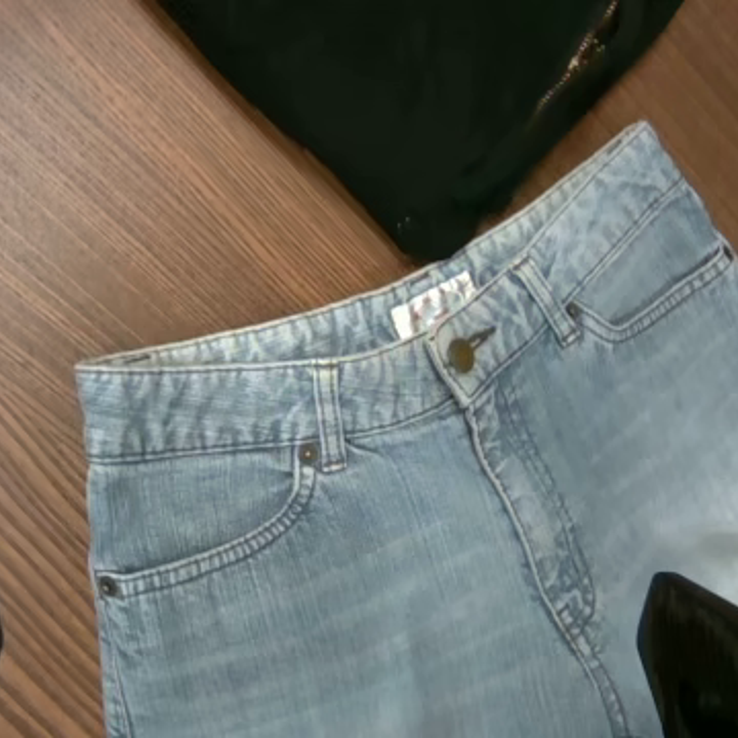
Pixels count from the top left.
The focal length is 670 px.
Q1. Is the fingertip distance to the metal button at (458, 349) shorter than 580mm?
[1] No [2] Yes
A1. 2

Q2. Is the fingertip distance to the waistband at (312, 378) shorter than 400mm?
[1] Yes [2] No
A2. 1

Q3. Is the fingertip distance to the black garment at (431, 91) shorter than 200mm?
[1] No [2] Yes
A3. 1

Q4. Is the fingertip distance to the denim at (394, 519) shorter than 360mm?
[1] No [2] Yes
A4. 2

